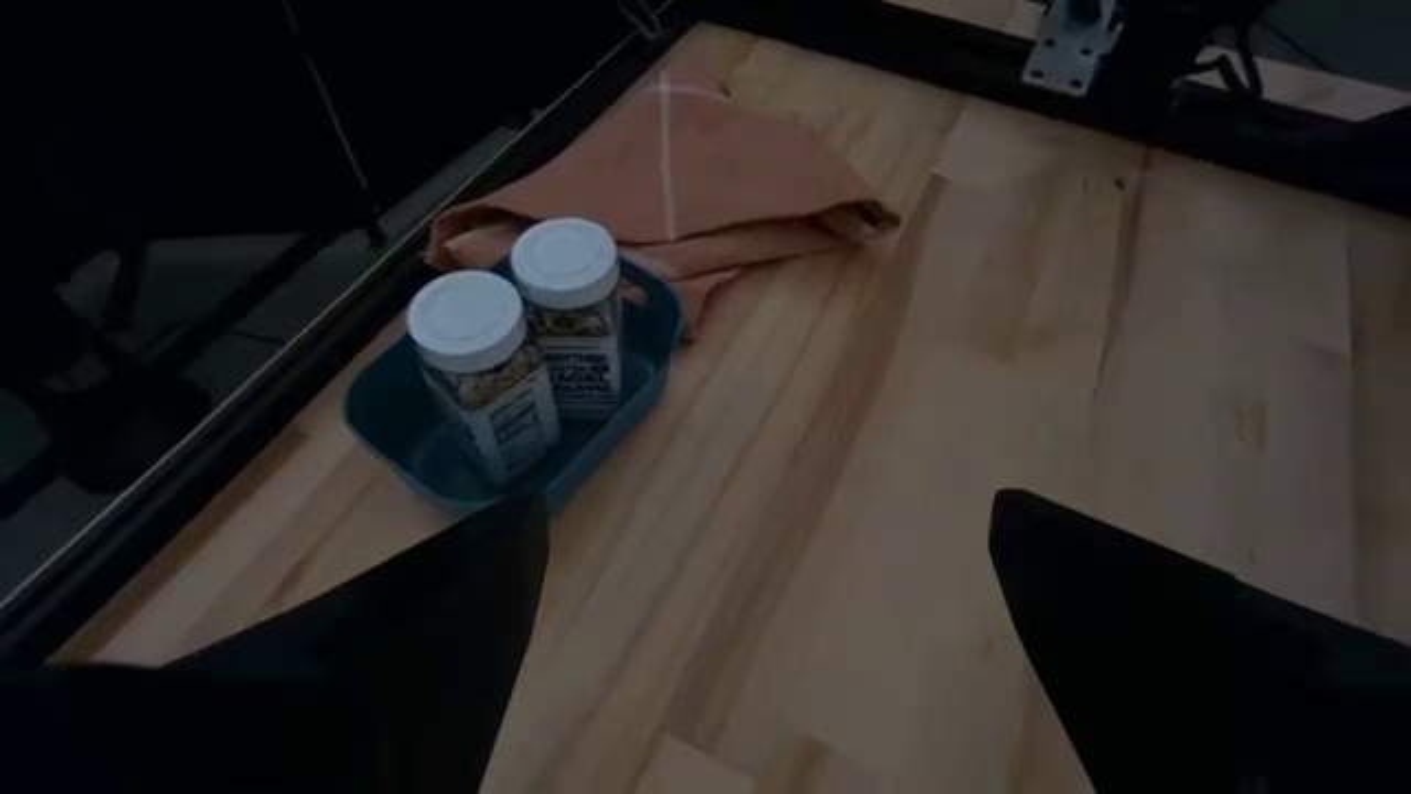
- required jaw opening for the lid near <565, 250>: 44 mm
- the white-lid jar near <481, 360> measured width: 48 mm
- distance from the white-lid jar near <481, 360> to the lid near <565, 250>: 62 mm
- estimated depth of the white-lid jar near <481, 360>: 281 mm
- the lid near <565, 250> range from camera: 308 mm
